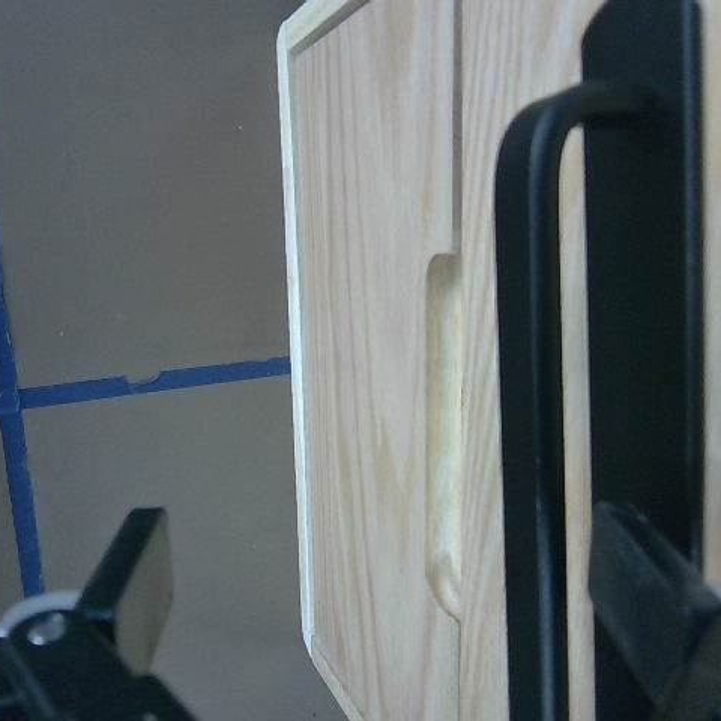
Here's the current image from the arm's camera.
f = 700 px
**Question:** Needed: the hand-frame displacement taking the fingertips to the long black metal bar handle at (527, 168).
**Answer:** Seen from the gripper's frame, the fingertips reach the long black metal bar handle at (527, 168) by moving 27mm to the right, 78mm up and 7mm back.

